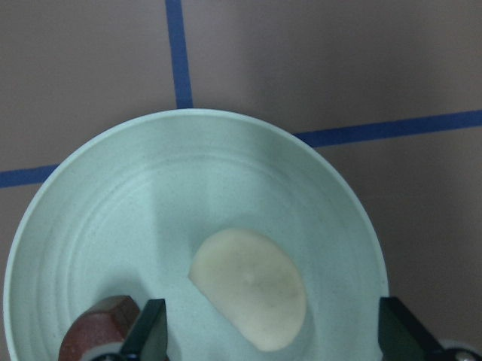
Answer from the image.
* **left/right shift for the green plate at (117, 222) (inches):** left: 3.3
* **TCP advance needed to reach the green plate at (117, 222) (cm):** 4.4
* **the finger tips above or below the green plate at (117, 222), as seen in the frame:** below
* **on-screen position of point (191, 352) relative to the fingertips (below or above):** below
